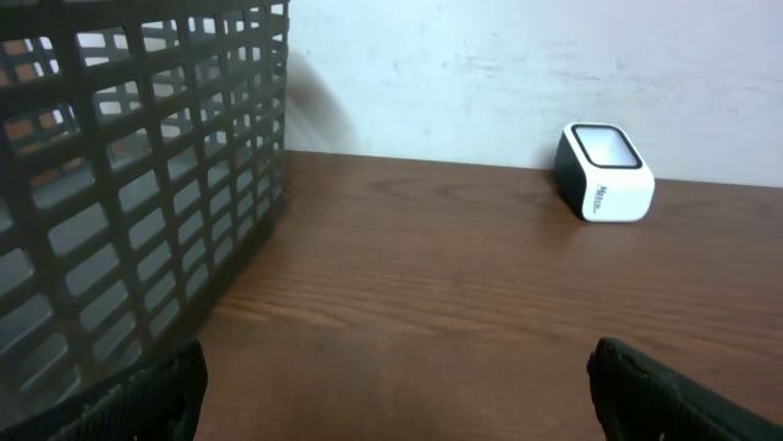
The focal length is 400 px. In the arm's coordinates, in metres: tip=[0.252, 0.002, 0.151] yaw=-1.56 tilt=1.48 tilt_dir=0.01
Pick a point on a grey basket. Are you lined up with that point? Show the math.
Grey basket: at (142, 80)
Where the gripper would land if lowered vertically: below the picture
Error right in the picture ≈ -0.124 m
Error up in the picture ≈ 0.133 m
Picture right, in the arm's axes = (cos(yaw), sin(yaw)) = (cos(-1.56), sin(-1.56)) = (0.011, -1.000)
Picture up, in the arm's axes = (-sin(yaw), cos(yaw)) = (1.000, 0.011)
Move = error right × picture right + error up × picture up = -0.124 × (0.011, -1.000) + 0.133 × (1.000, 0.011) = (0.132, 0.125) m
New position = tip + move = (0.252, 0.002) + (0.132, 0.125) = (0.384, 0.127) m
Distance to move = √(0.132² + 0.125²) = 0.182 m
Lined up (within 0.02 m)? 0.182 ≥ 0.02, so no
